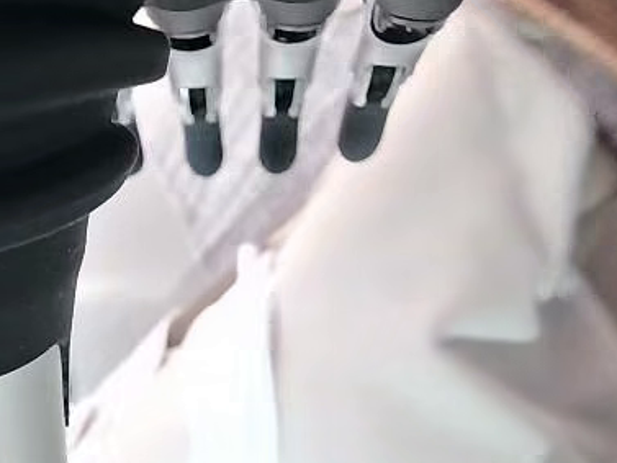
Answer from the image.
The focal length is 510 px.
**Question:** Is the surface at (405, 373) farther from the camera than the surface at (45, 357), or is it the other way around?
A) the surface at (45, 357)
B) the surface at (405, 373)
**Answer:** B

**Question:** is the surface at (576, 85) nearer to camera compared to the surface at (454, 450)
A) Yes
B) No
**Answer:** B

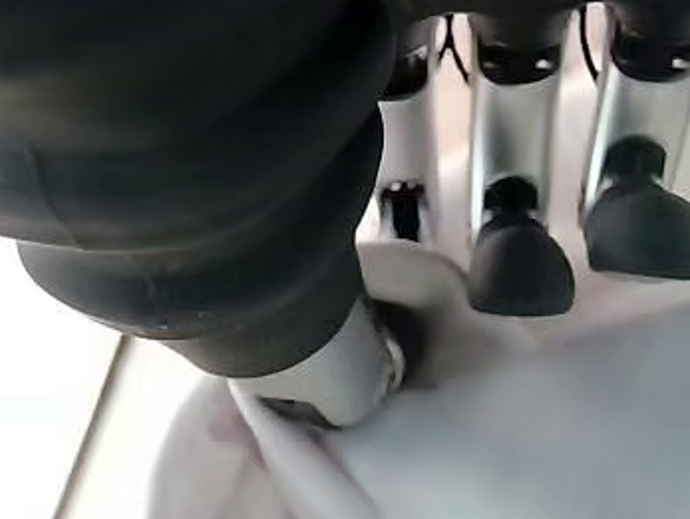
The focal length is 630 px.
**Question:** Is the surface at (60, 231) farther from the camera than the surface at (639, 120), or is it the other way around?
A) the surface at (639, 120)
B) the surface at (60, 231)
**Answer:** A

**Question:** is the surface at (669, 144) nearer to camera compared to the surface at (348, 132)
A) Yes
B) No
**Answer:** B

